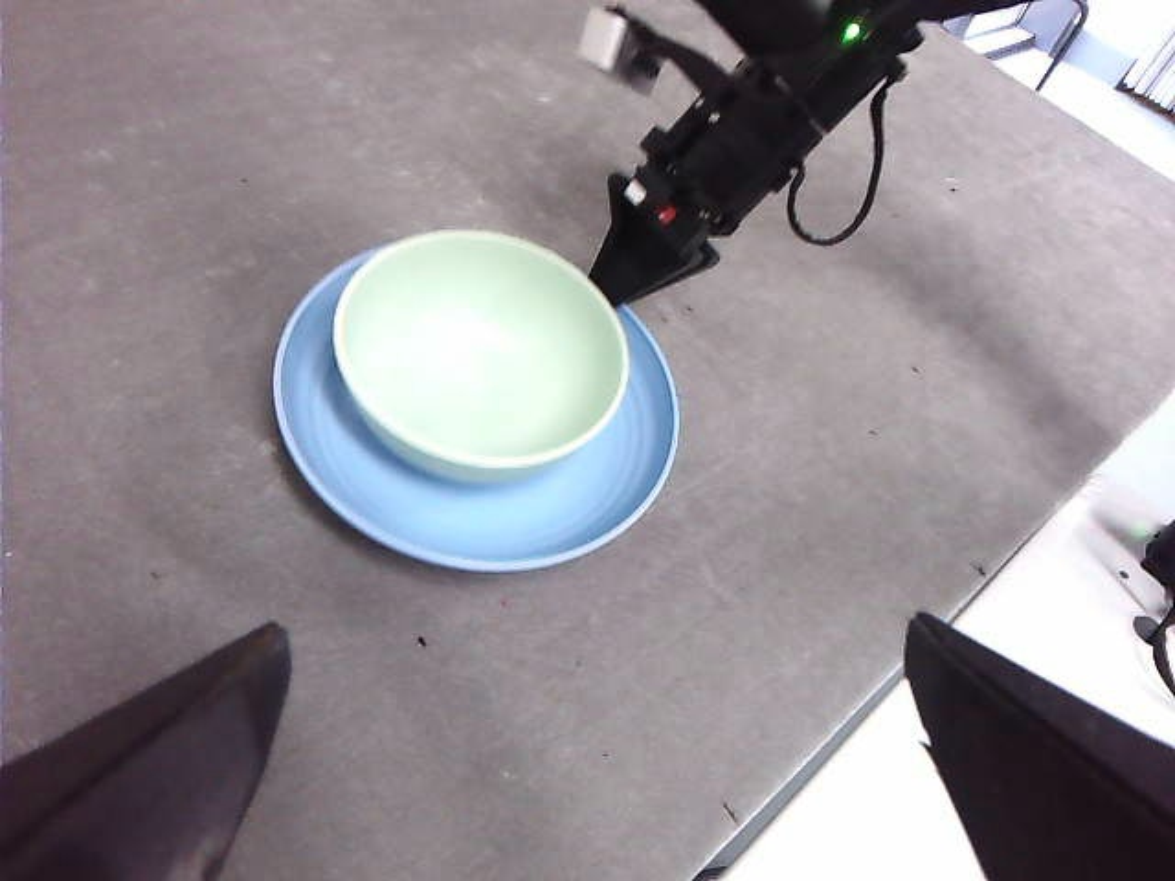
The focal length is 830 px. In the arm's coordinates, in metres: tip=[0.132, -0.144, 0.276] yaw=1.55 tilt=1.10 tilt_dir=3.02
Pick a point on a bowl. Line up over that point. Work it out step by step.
Bowl: at (480, 351)
Spot straight below the gripper: below the image
Error right in the image ≈ -0.031 m
Error up in the image ≈ 0.289 m
Image right, in the arm's axes = (cos(yaw), sin(yaw)) = (cos(1.55), sin(1.55)) = (0.021, 1.000)
Image up, in the arm's axes = (-sin(yaw), cos(yaw)) = (-1.000, 0.021)
Move = error right × image right + error up × image up = -0.031 × (0.021, 1.000) + 0.289 × (-1.000, 0.021) = (-0.290, -0.025) m
Goal = tip + move = (0.132, -0.144) + (-0.290, -0.025) = (-0.158, -0.169) m
Length of the move = √((-0.290)² + (-0.025)²) = 0.291 m
Lined up already (within 0.02 m)? 0.291 ≥ 0.02, so no
